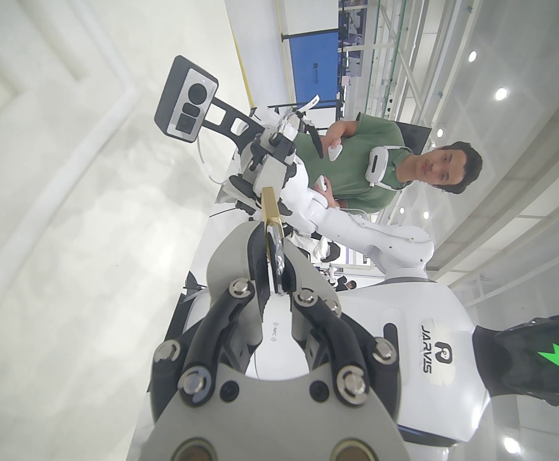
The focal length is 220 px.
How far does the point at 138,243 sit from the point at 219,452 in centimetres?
38.5

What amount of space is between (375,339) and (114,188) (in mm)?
376

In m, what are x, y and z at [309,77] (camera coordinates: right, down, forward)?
(0.483, -2.460, 3.460)

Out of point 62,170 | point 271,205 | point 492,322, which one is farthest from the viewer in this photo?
point 492,322

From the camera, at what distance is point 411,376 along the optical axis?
1.065 ft

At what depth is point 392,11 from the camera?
3.814 meters

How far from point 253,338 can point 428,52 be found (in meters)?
6.005

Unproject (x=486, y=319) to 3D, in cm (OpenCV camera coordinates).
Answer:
(357.7, 152.8, 347.9)

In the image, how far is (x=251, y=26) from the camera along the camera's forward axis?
2.627 metres

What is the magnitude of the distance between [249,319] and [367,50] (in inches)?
229.12

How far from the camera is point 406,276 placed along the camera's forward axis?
48.9cm

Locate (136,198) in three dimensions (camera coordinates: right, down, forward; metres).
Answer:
(-0.238, -0.053, 0.346)

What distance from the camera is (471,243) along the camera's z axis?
368.6cm

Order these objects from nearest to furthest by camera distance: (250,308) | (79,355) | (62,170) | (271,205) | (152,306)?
(250,308) → (271,205) → (62,170) → (79,355) → (152,306)

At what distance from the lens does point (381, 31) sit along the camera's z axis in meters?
4.027

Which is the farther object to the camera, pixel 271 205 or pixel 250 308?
pixel 271 205

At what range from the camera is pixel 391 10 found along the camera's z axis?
3.807 m

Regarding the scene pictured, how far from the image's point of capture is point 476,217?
3521mm

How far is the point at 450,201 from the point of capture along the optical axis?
4.050 m

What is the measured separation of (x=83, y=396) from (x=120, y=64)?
0.455m

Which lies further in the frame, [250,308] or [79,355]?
[79,355]

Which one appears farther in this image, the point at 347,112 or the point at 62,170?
the point at 347,112

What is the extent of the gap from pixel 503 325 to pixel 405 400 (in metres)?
4.565
